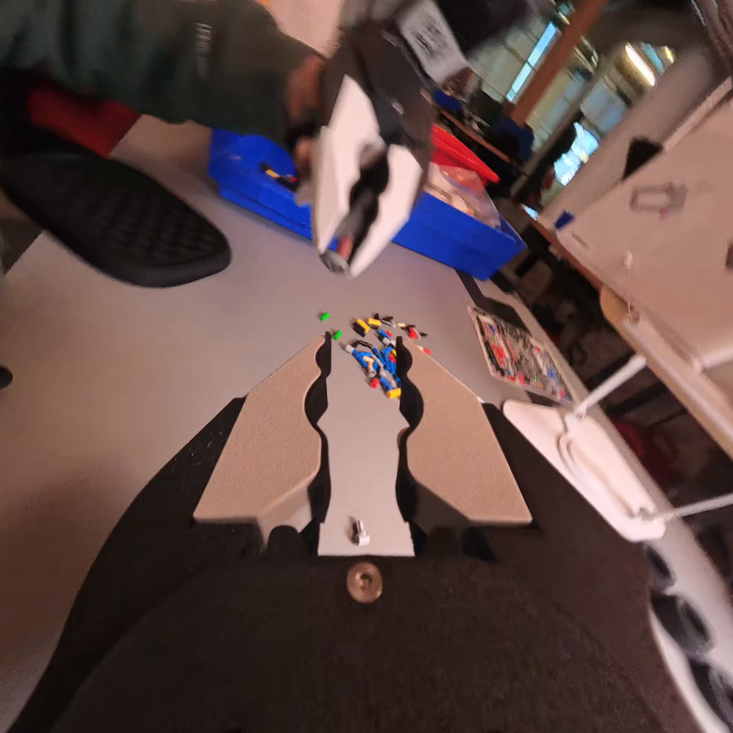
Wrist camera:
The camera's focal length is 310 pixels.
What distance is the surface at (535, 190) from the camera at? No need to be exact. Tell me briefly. About 397 cm.
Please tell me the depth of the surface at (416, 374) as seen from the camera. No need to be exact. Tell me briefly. The camera is 11 cm from the surface at (416, 374).
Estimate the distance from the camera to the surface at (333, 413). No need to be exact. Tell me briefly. It's roughly 27 cm from the lens.
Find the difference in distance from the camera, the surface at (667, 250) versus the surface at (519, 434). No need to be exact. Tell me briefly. 25 cm, approximately.
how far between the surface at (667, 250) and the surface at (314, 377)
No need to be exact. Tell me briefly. ~43 cm
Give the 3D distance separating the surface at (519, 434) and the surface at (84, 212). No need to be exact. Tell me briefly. Close to 36 cm.
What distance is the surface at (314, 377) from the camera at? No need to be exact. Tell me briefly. Estimated at 10 cm.
